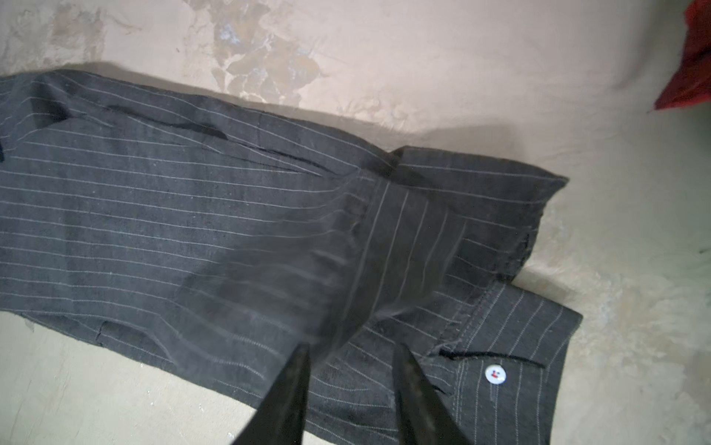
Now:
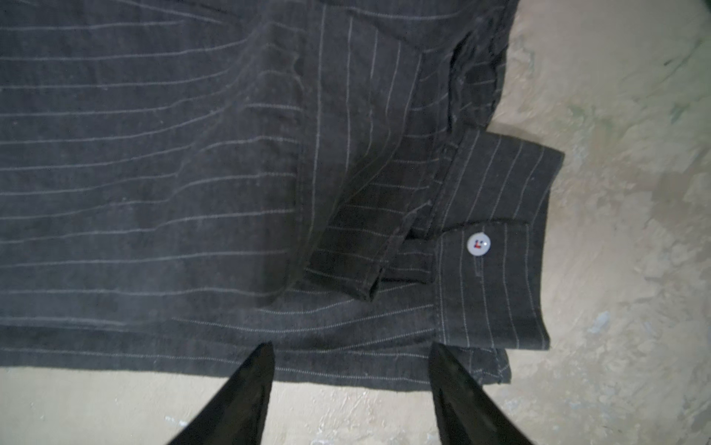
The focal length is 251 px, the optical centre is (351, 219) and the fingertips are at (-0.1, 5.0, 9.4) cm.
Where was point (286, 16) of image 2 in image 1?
[358, 189]
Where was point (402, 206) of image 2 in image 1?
[437, 332]
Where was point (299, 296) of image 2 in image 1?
[343, 377]
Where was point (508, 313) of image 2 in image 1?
[516, 444]
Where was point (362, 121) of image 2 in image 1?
[396, 277]
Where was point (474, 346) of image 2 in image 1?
out of view
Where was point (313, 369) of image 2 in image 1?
[344, 437]
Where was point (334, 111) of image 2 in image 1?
[373, 267]
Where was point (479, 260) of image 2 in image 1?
[495, 388]
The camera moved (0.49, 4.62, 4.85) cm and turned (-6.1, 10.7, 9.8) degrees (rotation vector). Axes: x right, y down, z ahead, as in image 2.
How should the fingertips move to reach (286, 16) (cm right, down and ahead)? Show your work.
Same point in image 1: (358, 189)
Lens distortion: small
With the camera's turn undone = (358, 189) rotated by (6.1, -10.7, -9.8) degrees = (303, 164)
Disparity in y = 164 - 16 = 148 px
Pixels from centre = 164 - 219 = -55 px
Depth = (focal length · move down - pixels from centre · move ahead) / disparity = (251 · 4.62 - (-55) · 4.85) / 148 = (1159.62 - (-266.75)) / 148 = 1426.37 / 148 = 9.6 cm
Right of the camera ≈ -2.5 cm
Down from the camera ≈ -7.4 cm
From the fingertips = (right, down, depth) - fingertips = (-2.5, -7.4, 9.6) - (-0.1, 5.0, 9.4) = (-2.4, -12.4, 0.2) cm
Would closing now pinch that exact spot? no
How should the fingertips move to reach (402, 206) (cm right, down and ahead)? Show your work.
Same point in image 1: (437, 332)
Lens distortion: small, but non-square pixels can throw off triangulation
Depth ≈ 11.9 cm
Right of the camera = (x - centre x) · depth / focal length = (402 - 351) · 11.9 / 251 = 2.4 cm
Down from the camera = (y - centre y) · depth / focal length = (206 - 219) · 11.9 / 251 = -0.6 cm
From the fingertips = (right, down, depth) - fingertips = (2.4, -0.6, 11.9) - (-0.1, 5.0, 9.4) = (2.5, -5.6, 2.5) cm
Would closing now pinch that exact spot? no
